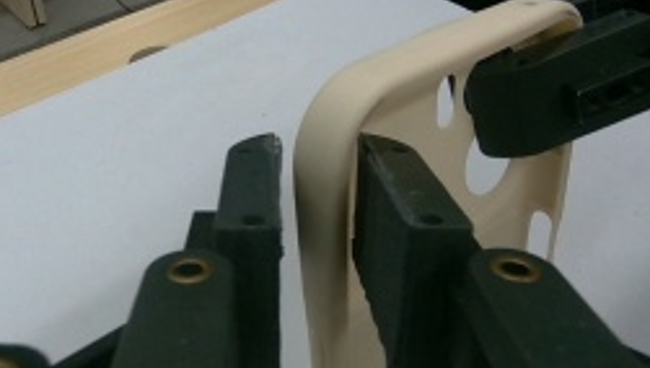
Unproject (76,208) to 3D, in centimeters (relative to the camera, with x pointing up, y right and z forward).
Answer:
(-1.5, -14.6, 31.7)

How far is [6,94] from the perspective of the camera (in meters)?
0.414

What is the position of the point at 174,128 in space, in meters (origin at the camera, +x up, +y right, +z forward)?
(0.038, -0.103, 0.374)

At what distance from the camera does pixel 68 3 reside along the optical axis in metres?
1.713

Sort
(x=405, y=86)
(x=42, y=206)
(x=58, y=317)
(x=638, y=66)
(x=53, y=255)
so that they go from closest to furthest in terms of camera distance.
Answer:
(x=405, y=86) → (x=638, y=66) → (x=58, y=317) → (x=53, y=255) → (x=42, y=206)

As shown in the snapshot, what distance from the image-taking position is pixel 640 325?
307mm

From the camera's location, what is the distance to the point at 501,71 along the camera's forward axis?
0.115 meters

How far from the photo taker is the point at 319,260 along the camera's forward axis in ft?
0.337

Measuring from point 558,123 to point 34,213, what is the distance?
0.289 m

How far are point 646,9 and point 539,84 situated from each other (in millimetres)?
66

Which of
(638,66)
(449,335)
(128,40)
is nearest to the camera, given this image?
(449,335)

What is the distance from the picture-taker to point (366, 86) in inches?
3.86

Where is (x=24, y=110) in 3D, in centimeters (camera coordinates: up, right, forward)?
(5.2, -21.2, 37.2)

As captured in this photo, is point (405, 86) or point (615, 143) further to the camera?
point (615, 143)

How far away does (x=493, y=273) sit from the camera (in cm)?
6.8

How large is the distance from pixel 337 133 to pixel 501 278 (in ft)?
0.123

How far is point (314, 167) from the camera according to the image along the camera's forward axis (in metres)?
0.096

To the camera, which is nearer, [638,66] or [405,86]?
[405,86]

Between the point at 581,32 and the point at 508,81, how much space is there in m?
0.022

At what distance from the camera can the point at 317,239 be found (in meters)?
0.101

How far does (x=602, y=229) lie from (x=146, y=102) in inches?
12.08

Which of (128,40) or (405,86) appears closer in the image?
(405,86)
